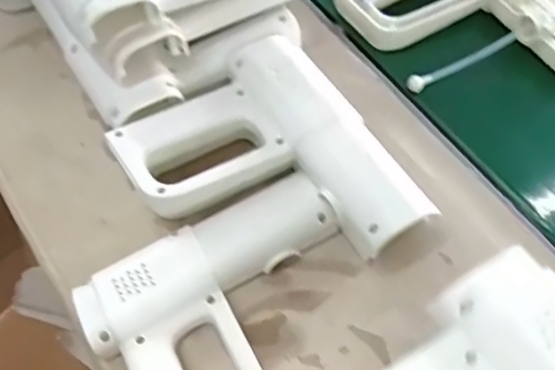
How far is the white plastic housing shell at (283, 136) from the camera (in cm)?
45.2
